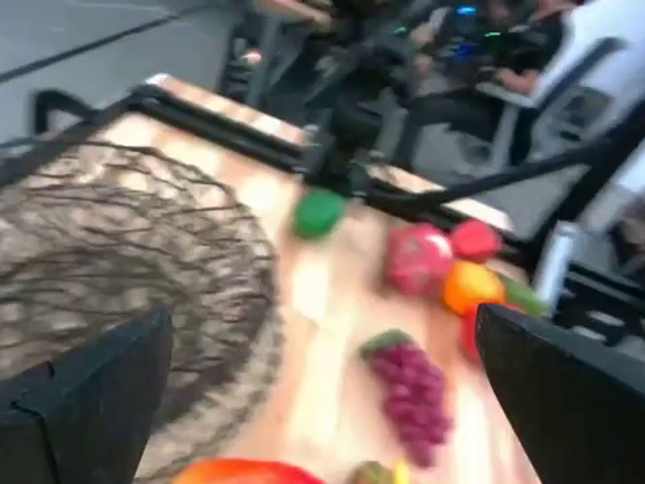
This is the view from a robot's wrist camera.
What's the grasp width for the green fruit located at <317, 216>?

6 cm

